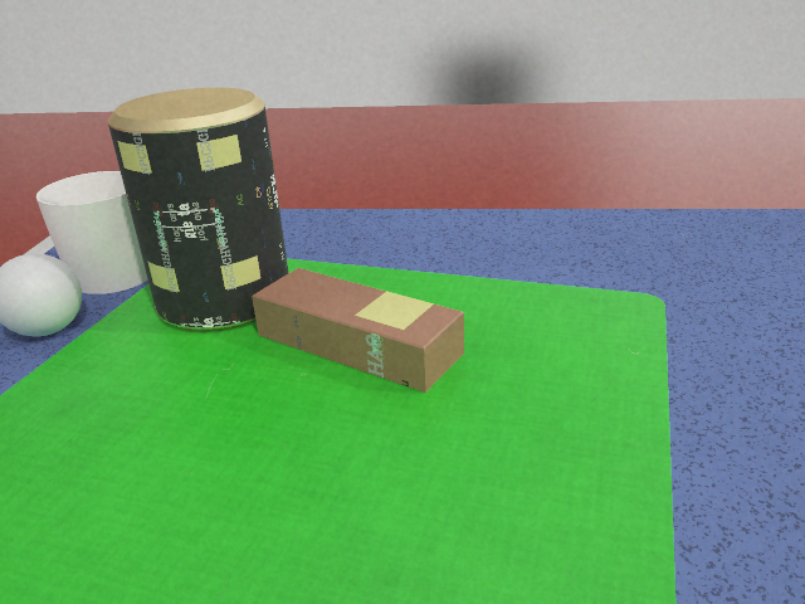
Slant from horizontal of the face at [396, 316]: 0 degrees
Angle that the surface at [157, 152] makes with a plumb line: 0 degrees
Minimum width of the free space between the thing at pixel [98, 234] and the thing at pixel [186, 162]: 2.2 centimetres
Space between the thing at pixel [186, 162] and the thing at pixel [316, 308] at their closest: 0.7 centimetres
